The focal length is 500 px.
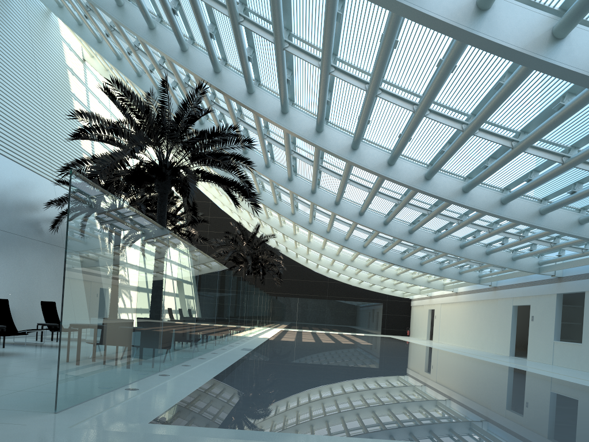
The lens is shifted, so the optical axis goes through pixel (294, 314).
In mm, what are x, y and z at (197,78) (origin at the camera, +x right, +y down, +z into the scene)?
(-2639, -6379, 13572)

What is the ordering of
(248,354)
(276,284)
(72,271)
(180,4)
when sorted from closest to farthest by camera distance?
(72,271), (180,4), (248,354), (276,284)

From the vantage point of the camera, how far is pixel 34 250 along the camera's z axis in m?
16.9

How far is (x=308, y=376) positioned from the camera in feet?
34.8

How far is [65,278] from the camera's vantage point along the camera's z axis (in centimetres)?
543

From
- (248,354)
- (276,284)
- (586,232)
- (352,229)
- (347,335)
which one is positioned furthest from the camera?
(276,284)

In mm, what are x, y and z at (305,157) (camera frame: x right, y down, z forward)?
(324, -4776, 15267)

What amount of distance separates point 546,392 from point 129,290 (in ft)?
27.9

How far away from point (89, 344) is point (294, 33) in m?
6.76

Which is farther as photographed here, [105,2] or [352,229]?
[352,229]

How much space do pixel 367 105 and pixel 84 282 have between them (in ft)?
21.2

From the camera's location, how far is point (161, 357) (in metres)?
9.40

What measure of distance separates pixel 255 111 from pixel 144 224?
5709 mm

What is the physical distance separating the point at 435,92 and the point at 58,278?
15149 millimetres

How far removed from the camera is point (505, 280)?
23.0 m

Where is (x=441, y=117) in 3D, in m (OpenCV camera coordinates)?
(2.69, -3.61, 9.18)

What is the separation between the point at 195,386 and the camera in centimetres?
817

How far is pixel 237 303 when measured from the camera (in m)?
19.8

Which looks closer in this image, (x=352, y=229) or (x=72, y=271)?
(x=72, y=271)

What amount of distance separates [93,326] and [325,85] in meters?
6.49

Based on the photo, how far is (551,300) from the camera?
61.5ft

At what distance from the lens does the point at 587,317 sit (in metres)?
16.3
